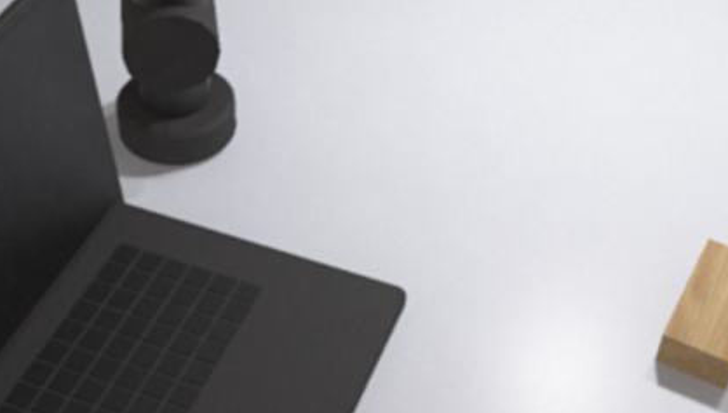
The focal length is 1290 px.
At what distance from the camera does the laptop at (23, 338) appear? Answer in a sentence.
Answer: Looking through the camera, the laptop at (23, 338) is about 87.3 cm away.
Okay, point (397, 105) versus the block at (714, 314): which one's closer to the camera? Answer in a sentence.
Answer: Of point (397, 105) and the block at (714, 314), the one in front from the camera's view is the block at (714, 314).
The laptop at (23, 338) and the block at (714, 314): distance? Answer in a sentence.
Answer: The distance of the laptop at (23, 338) from the block at (714, 314) is about 46.8 cm.
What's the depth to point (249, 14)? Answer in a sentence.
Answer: The distance from the camera to point (249, 14) comes out to 115.8 cm.
